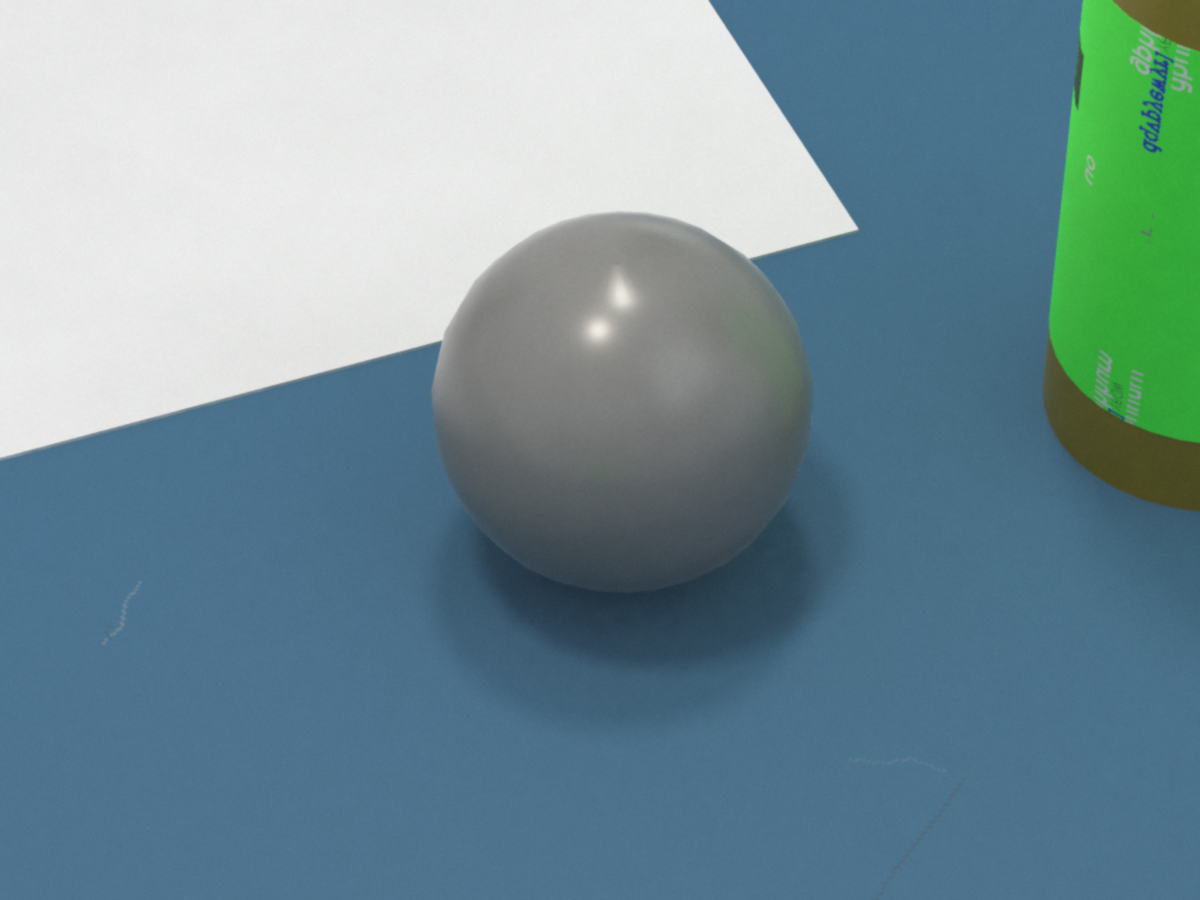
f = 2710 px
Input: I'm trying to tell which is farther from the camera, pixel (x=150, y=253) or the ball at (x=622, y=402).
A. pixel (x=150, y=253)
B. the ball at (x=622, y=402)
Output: A.
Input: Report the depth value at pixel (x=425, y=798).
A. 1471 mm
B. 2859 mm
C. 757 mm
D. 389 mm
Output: D.
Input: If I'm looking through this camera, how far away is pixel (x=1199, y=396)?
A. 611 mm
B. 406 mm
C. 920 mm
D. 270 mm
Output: B.
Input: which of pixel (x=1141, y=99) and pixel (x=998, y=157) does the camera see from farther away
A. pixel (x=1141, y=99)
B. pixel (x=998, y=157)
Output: B.
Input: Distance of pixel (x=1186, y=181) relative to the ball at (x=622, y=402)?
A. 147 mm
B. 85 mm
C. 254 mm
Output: B.
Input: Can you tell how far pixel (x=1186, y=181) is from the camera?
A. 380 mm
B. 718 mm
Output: A.
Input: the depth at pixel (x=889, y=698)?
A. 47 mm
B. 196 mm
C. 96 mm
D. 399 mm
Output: D.
